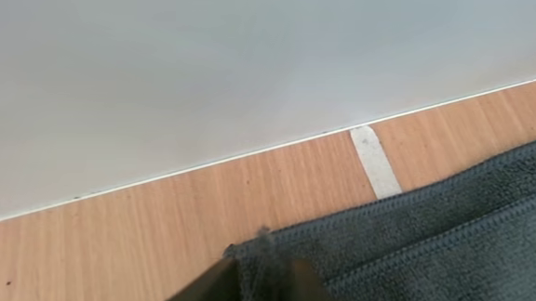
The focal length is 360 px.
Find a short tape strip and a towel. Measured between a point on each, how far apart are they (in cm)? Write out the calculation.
Short tape strip: pixel (375, 162), depth ≈ 15.9 cm
Towel: pixel (481, 259), depth ≈ 13.7 cm
Gap in the image plane ≈ 5.3 cm
Depth gap = 15.9 - 13.7 = 2.2 cm
Straight-line distance = sqrt(gap in the image plane^2 + depth gap^2) = sqrt(5.3^2 + 2.2^2) = 5.7 cm
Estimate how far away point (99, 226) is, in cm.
14.7
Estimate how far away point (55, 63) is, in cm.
8.5
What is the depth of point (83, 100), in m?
0.098
